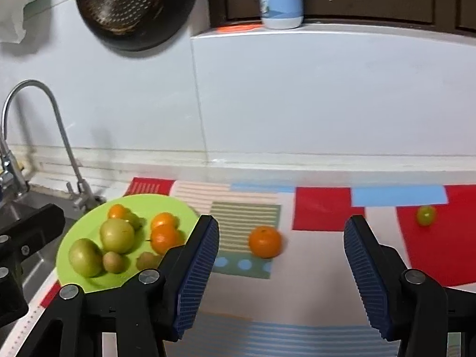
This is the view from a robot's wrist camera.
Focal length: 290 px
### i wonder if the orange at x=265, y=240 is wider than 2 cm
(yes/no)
Yes

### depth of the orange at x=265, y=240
32.6 cm

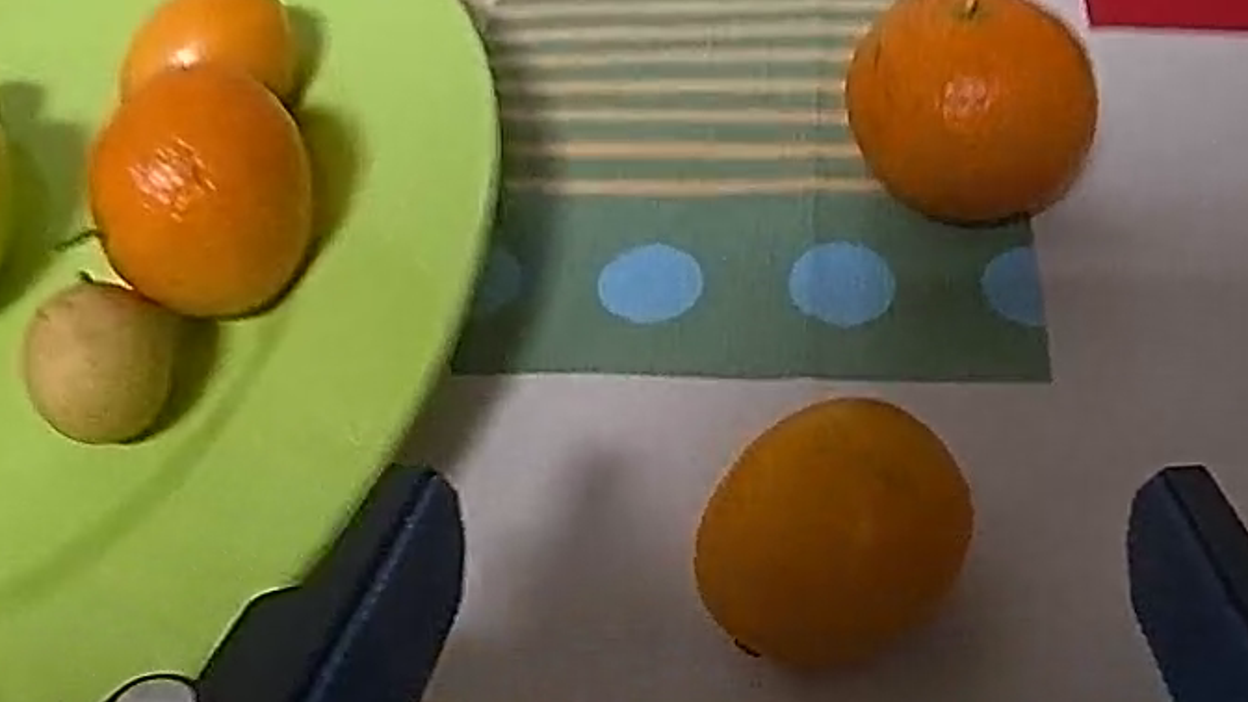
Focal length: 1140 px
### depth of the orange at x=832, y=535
12.7 cm

